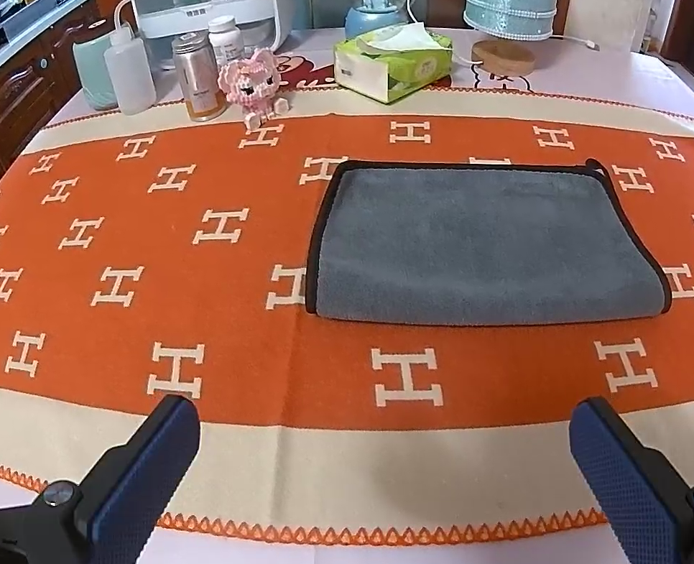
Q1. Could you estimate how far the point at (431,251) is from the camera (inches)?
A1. 14.1 inches

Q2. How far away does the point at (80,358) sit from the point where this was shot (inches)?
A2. 13.0 inches

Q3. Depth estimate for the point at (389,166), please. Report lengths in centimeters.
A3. 43.2 centimeters

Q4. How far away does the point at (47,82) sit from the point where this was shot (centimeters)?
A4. 133.8 centimeters

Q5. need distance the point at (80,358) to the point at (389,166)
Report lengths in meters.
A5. 0.345 meters

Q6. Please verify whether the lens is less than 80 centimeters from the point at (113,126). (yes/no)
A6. yes

